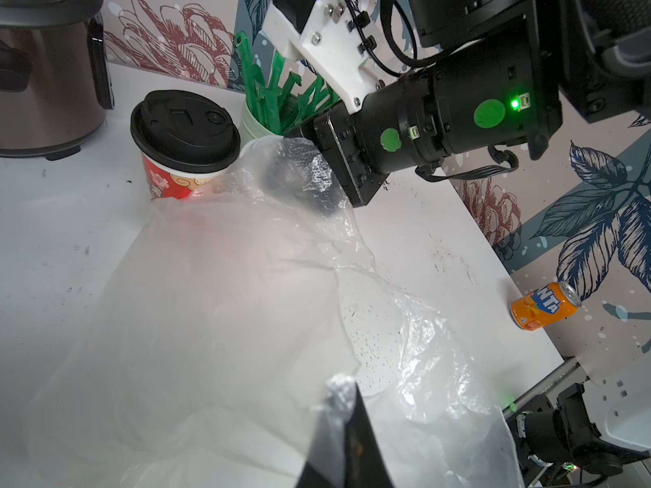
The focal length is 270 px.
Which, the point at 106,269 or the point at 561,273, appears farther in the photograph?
the point at 561,273

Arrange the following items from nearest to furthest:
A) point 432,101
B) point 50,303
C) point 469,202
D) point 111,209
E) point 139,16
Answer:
1. point 432,101
2. point 50,303
3. point 111,209
4. point 139,16
5. point 469,202

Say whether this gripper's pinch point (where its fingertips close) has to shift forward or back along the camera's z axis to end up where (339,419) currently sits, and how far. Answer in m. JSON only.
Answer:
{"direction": "back", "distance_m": 0.019}

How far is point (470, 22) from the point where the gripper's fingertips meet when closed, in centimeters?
16.2

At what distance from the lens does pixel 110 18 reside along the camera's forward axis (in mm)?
485

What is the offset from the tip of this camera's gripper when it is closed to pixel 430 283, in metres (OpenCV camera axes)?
(0.207, 0.026, 0.447)

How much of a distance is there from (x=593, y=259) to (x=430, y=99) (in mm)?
673

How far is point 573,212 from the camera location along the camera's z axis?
595mm

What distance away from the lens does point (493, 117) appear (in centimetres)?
14.8

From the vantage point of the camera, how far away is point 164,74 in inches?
22.53

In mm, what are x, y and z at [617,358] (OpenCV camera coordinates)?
(619, 227, 550)

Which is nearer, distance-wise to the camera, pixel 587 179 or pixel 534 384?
pixel 534 384

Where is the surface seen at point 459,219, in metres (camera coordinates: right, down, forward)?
(0.365, -0.063, 0.724)

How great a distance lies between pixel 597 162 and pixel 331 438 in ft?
2.563

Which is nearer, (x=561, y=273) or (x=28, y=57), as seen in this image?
(x=28, y=57)

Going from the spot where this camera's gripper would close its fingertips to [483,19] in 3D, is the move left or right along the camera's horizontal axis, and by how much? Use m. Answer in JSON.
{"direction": "right", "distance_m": 0.068}

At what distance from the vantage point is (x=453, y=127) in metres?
0.161

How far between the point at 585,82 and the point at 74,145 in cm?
50.5

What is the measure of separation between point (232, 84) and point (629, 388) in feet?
2.680

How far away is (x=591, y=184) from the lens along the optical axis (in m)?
0.562

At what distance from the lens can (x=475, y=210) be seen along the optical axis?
0.814m

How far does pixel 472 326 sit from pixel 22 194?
0.700 meters

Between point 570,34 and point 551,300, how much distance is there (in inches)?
22.17

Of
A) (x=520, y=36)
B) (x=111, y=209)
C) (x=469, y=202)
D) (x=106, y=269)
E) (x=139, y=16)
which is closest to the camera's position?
(x=520, y=36)

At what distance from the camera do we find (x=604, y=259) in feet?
1.815

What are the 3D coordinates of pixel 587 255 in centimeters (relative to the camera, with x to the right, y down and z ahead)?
(58.4, 2.4, 57.9)

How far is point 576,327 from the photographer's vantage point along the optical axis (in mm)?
609
